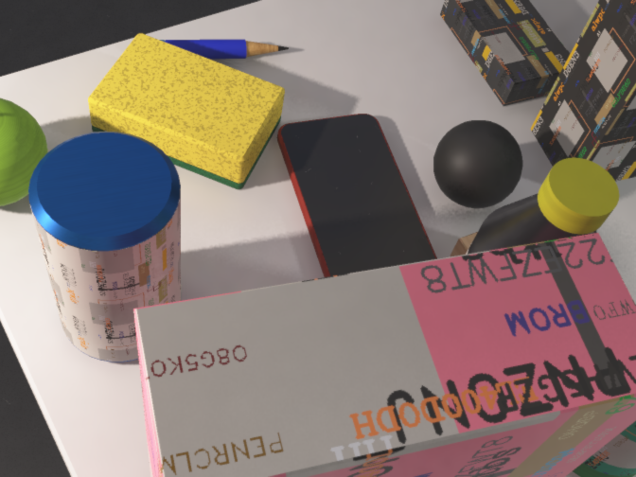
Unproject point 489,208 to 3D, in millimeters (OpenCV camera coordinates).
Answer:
(114, -20, 546)

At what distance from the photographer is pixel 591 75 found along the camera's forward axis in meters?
0.51

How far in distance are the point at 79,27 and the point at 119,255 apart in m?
1.21

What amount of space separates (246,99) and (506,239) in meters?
0.23

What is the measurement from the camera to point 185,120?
0.51m

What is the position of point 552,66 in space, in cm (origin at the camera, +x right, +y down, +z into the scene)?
(17.0, -12.5, 59.5)

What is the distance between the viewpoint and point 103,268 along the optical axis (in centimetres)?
36.5

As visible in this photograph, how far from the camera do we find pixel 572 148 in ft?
1.79

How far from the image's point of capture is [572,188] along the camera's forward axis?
335 millimetres

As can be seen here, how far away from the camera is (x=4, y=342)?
1121 mm

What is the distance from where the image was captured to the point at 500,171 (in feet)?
1.65

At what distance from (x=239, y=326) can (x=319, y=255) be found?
9.83 inches

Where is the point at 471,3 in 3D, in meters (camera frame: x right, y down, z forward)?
(0.116, -0.178, 0.621)

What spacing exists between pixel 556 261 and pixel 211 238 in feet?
0.87

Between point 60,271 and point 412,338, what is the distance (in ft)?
0.63

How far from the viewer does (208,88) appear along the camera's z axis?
1.727ft

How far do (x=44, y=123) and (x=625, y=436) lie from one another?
392mm

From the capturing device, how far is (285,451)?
232 mm
